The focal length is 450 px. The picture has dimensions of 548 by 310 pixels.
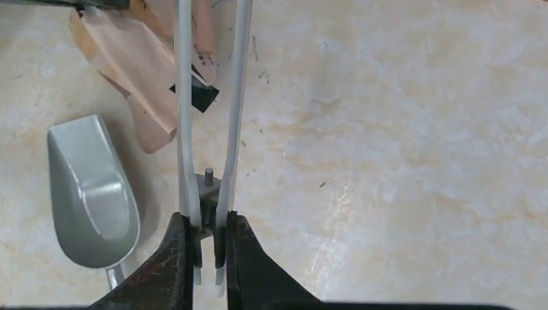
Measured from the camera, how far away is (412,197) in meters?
0.431

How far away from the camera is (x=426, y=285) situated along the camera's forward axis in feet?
1.418

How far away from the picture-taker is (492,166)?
1.421 feet

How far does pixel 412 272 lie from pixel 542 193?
140 mm

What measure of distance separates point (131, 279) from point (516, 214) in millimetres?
431

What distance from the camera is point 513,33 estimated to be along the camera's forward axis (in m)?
0.432

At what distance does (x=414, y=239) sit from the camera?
16.98 inches

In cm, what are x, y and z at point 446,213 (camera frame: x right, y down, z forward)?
(16.0, 5.5, 43.2)

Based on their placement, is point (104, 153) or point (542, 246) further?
point (542, 246)

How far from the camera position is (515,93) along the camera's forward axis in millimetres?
433

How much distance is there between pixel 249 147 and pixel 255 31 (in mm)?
110

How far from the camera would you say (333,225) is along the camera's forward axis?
429 millimetres

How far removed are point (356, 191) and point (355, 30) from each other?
5.93 inches

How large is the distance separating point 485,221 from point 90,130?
37.8cm

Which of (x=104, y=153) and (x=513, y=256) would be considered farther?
(x=513, y=256)

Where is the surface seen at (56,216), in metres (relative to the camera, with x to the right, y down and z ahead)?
(-0.199, 0.056, 0.387)

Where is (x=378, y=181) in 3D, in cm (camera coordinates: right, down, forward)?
(9.7, 2.5, 43.0)

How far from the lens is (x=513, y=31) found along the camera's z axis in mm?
432

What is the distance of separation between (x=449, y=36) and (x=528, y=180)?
0.500 ft

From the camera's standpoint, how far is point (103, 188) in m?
0.417
